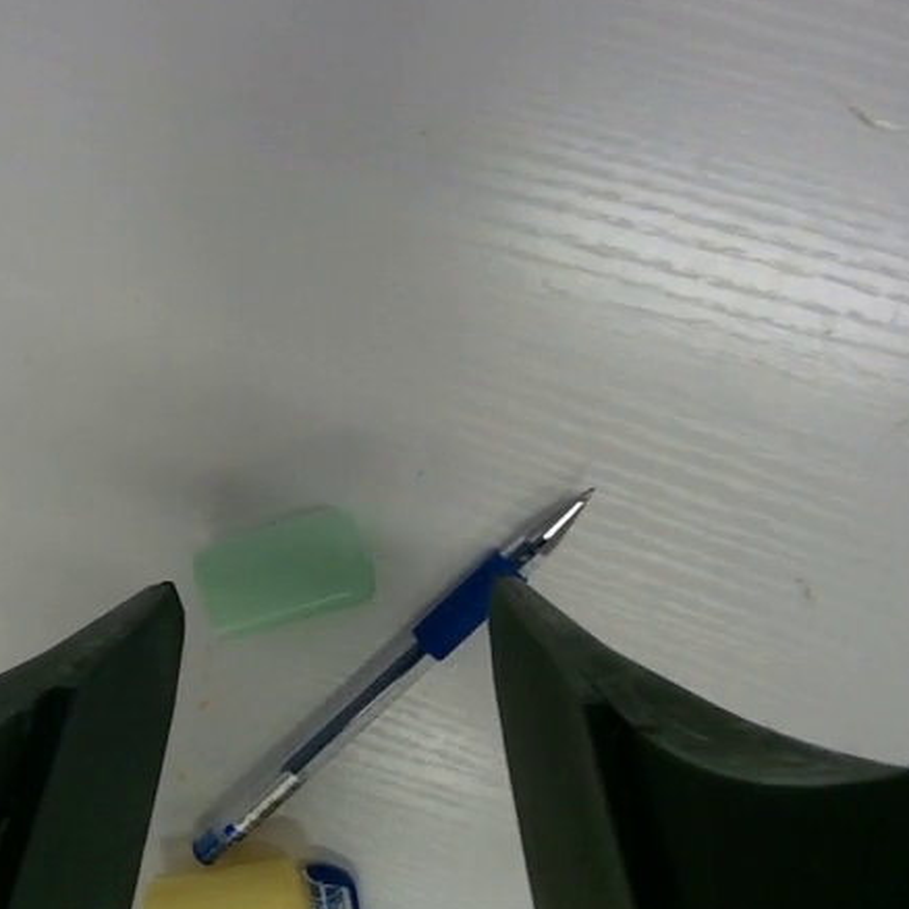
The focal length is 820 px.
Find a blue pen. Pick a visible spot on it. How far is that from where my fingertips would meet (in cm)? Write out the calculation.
Where the fingertips would meet: at (334, 597), depth ~ 14.9 cm
Blue pen: at (457, 615), depth ~ 19.6 cm
Ahead = object depth - fingertip depth = 19.6 - 14.9 = 4.7 cm
Right of the fingertips ~ 2.8 cm
Down from the fingertips ~ 1.0 cm
Distance = sqrt(ahead**2 + right**2 + down**2) = sqrt(4.7**2 + 2.8**2 + 1.0**2) = 5.6 cm
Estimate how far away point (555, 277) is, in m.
0.18
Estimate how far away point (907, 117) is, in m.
0.17
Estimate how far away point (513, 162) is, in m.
0.18
